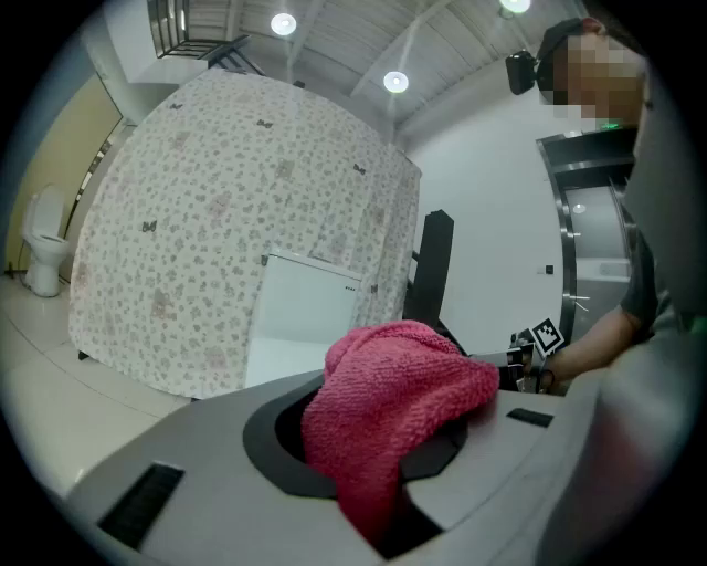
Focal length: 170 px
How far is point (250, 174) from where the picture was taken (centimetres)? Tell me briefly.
Measured from the camera, point (250, 174) is 62.2cm away.
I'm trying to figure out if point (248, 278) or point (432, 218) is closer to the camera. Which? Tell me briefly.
Of point (248, 278) and point (432, 218), nearest the camera position is point (248, 278).
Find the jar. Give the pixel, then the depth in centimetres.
I can't spot any jar.
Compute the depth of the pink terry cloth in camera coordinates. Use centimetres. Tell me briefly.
Looking through the camera, the pink terry cloth is about 6.0cm away.
